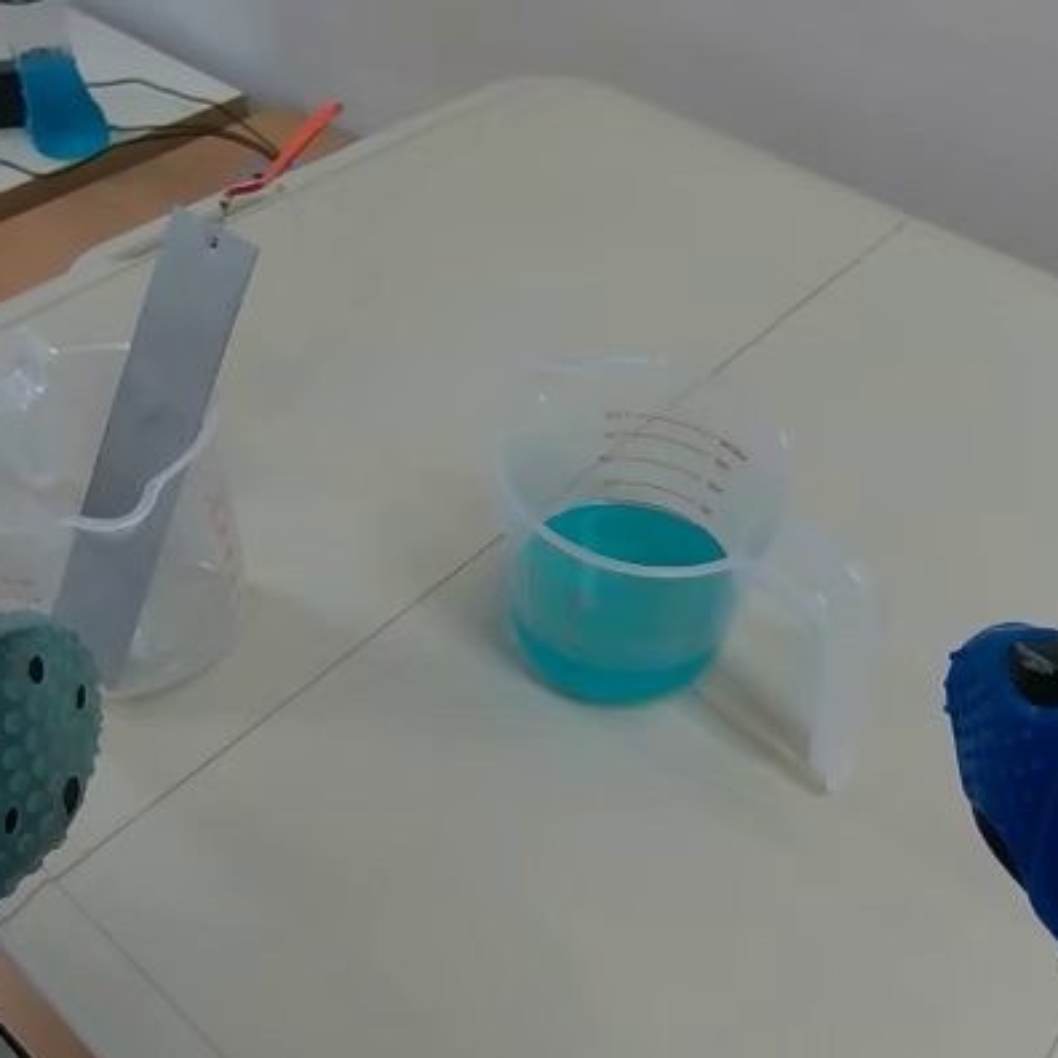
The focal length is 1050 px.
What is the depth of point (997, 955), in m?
0.32
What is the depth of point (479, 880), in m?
0.32
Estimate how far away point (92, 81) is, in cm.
104.1
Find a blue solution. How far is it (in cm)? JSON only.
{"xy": [65, 126], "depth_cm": 94.3}
